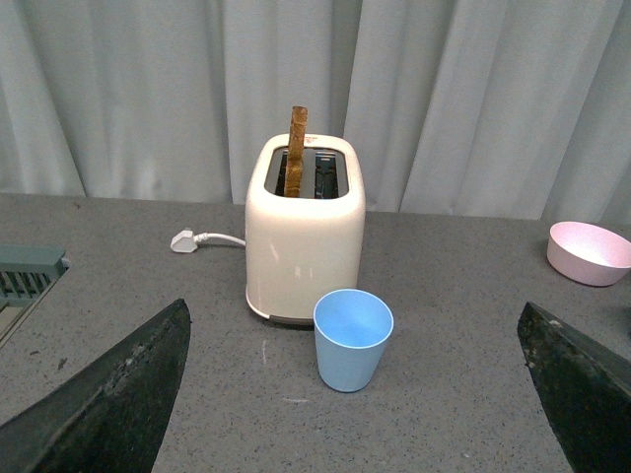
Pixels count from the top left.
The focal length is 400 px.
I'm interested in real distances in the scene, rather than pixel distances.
Between point x=422, y=185 and point x=456, y=104, the distance is 14.3 cm.
The distance between the lens and point x=442, y=311 is 50.9 cm.
In camera coordinates, point x=76, y=127 has a depth of 65.8 cm.
Point x=563, y=345 appears at a camera distance of 8.2 cm.
In this image, point x=413, y=225 is behind point x=276, y=228 by roughly 29.6 cm.
